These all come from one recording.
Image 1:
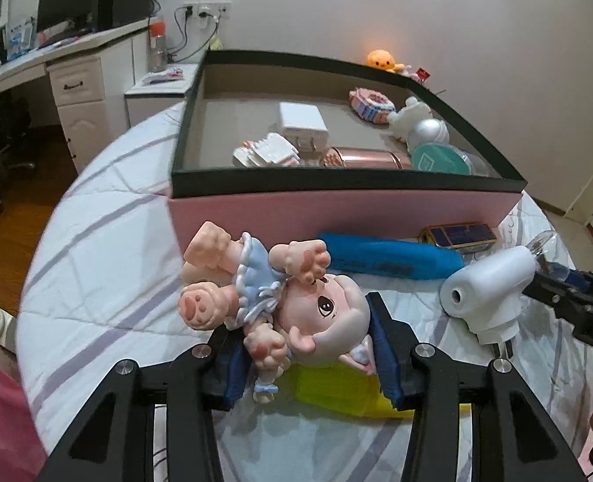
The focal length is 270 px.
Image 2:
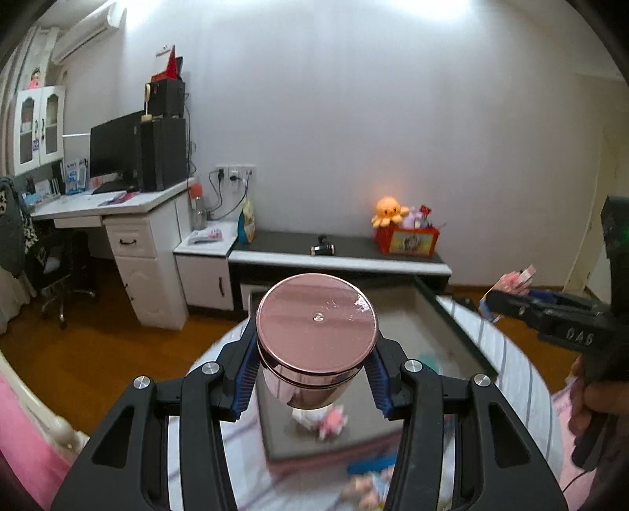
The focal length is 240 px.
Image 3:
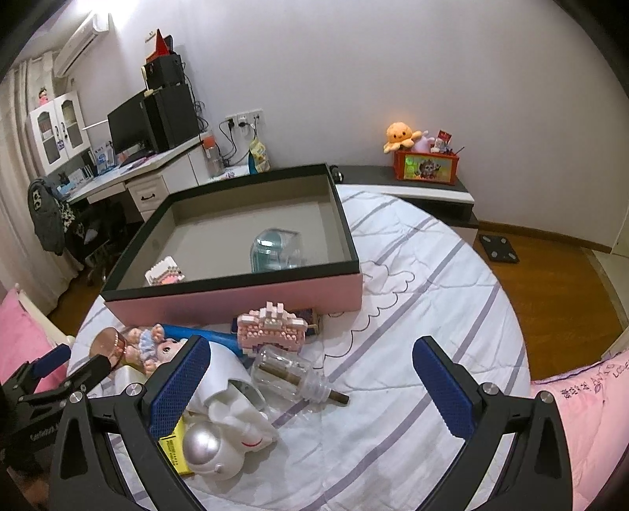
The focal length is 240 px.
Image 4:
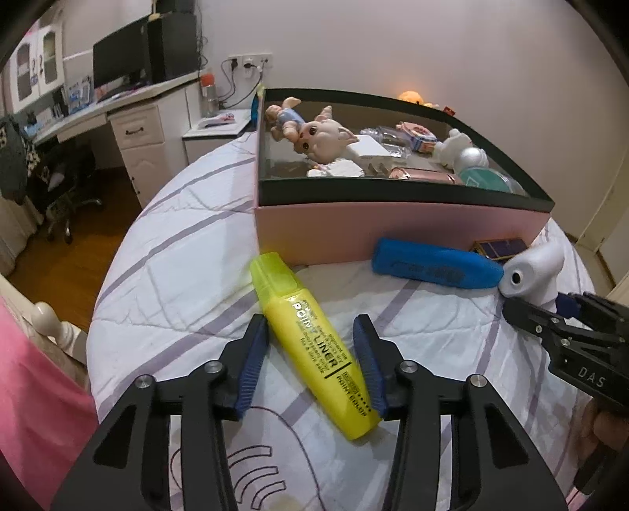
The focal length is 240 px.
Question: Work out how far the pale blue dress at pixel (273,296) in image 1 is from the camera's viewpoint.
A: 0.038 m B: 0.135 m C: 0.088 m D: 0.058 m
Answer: C: 0.088 m

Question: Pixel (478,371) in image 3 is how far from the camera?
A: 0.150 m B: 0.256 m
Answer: A: 0.150 m

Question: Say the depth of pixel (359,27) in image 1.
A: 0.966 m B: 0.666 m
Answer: A: 0.966 m

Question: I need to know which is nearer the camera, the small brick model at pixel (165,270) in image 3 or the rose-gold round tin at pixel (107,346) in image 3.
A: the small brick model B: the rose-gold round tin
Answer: B: the rose-gold round tin

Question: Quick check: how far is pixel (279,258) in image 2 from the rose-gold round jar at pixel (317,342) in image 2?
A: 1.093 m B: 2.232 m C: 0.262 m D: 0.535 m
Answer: A: 1.093 m

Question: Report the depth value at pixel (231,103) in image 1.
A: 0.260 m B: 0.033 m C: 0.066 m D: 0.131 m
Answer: A: 0.260 m

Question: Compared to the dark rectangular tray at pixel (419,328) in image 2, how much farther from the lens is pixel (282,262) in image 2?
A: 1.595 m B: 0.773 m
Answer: B: 0.773 m

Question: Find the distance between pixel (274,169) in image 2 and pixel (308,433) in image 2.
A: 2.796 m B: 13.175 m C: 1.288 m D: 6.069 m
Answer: C: 1.288 m

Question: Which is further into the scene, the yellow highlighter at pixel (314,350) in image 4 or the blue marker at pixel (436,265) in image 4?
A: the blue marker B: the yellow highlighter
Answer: A: the blue marker

